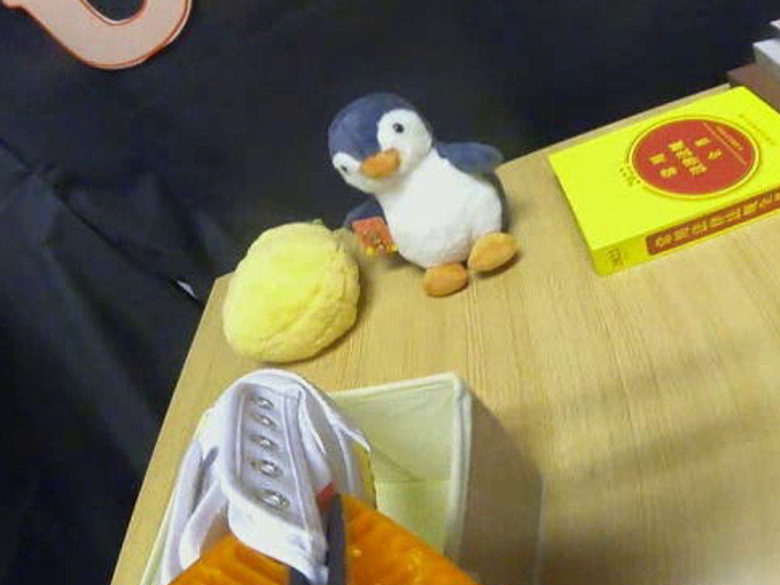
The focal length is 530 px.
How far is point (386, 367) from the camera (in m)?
0.506
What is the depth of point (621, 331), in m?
0.375
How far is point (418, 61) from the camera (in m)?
0.621
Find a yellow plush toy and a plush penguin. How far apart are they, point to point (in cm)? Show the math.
Yellow plush toy: at (293, 291), depth ≈ 52.3 cm
Plush penguin: at (436, 203), depth ≈ 48.0 cm
Offset across the image ≈ 16.6 cm
Depth offset = 52.3 - 48.0 = 4.3 cm
Total distance = √(offset across the image² + depth offset²) = √(16.6² + 4.3²) = 17.1 cm
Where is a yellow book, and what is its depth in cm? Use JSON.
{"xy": [693, 171], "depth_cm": 38.2}
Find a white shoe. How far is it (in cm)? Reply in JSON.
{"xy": [279, 449], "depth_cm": 14.2}
